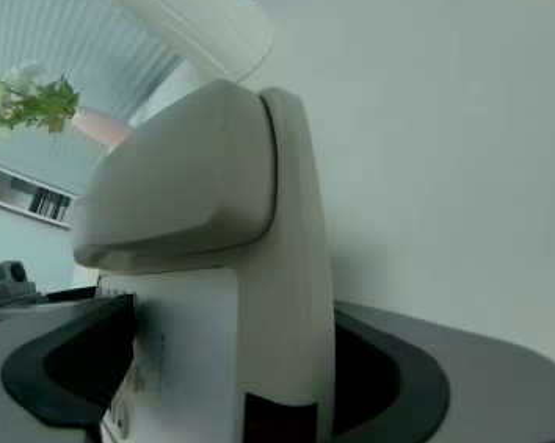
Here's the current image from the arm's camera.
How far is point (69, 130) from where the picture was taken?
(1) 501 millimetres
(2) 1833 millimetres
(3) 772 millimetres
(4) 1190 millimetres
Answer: 1
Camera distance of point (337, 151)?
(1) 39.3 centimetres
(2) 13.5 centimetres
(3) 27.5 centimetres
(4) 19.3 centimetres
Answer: 2
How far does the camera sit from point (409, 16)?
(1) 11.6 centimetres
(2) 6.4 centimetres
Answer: 1
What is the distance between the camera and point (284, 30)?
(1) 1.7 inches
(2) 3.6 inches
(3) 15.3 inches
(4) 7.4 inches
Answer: 4
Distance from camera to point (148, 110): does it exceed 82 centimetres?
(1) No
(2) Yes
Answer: 1
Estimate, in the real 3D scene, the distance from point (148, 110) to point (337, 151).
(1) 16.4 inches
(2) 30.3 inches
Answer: 1
